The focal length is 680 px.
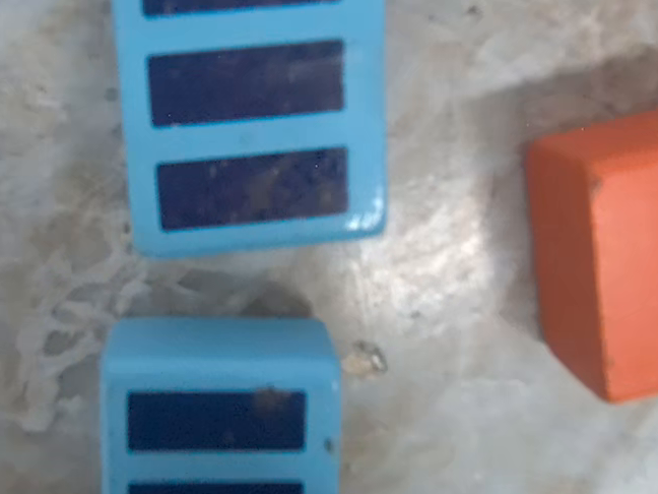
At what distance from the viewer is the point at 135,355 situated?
79 millimetres

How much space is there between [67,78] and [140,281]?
0.089 feet

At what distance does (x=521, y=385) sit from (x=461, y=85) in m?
0.043

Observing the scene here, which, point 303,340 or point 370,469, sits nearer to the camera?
point 303,340

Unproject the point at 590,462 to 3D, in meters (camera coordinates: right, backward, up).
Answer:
(0.038, -0.116, -0.029)

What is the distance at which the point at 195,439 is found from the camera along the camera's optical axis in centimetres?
8.2

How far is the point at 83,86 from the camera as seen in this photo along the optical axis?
0.081 m

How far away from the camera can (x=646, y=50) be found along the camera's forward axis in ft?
0.316

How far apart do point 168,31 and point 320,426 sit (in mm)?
46

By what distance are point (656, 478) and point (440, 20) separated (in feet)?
0.247

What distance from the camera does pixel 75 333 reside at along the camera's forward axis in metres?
0.091

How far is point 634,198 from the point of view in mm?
85

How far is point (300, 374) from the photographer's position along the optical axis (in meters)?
0.082

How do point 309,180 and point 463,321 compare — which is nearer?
point 309,180

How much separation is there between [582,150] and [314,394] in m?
0.042

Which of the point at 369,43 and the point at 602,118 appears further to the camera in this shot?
the point at 602,118

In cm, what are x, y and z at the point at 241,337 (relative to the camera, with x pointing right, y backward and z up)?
(-1.1, -8.5, -1.0)

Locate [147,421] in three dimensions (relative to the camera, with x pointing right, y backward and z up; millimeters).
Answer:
(-22, -80, -19)

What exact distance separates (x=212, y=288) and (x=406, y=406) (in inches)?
1.31

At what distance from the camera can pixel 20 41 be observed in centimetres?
7.7

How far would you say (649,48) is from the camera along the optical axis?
96 millimetres
